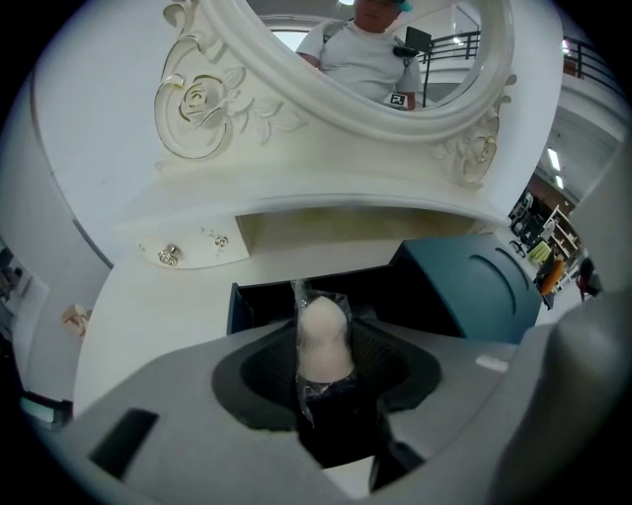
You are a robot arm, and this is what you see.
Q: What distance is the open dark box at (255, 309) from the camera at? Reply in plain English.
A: 13.0 cm.
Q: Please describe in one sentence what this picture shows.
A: A gripper holds a pale, rounded object in clear plastic wrapping in front of an open dark container on a cream-coloured dressing table, beneath an ornate mirror that reflects a person.
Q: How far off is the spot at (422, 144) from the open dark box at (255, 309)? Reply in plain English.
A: The distance is about 34.4 cm.
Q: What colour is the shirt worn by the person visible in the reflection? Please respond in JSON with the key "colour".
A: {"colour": "white"}
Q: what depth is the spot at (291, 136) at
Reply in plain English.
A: It's 17.7 cm away.
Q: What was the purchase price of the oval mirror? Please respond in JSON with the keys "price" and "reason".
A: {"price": null, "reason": "The purchase price of the mirror cannot be determined from the photo."}
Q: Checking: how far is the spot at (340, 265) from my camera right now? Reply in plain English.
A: Roughly 19.8 cm from the viewpoint.
